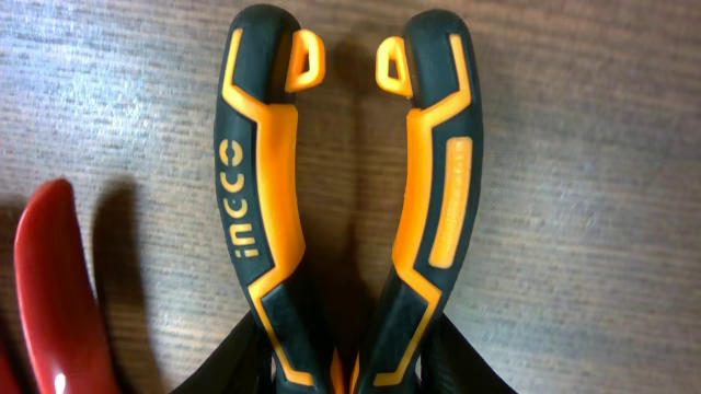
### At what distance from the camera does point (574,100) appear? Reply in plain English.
It's about 8.7 cm away.

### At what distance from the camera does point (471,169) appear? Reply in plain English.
It's about 6.2 cm away.

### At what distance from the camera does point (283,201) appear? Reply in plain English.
It's about 6.7 cm away.

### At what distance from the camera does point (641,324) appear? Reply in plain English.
It's about 9.8 cm away.

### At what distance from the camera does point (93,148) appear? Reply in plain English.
It's about 9.2 cm away.

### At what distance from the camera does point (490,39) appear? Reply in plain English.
It's about 8.5 cm away.

